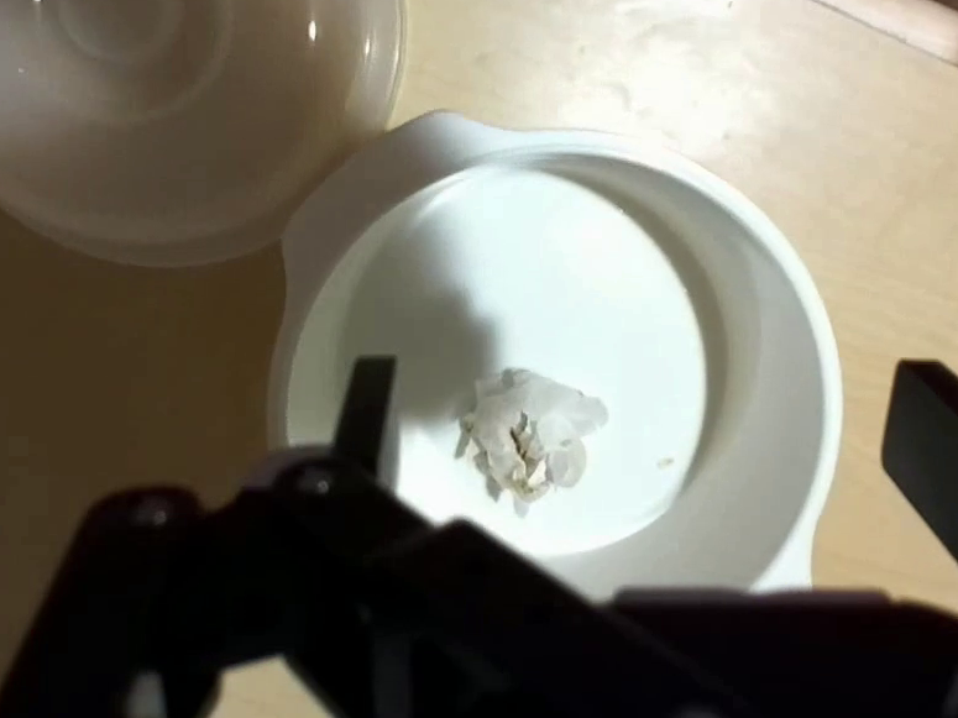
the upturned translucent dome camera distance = 336 mm
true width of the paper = 61 mm
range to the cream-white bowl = 369 mm
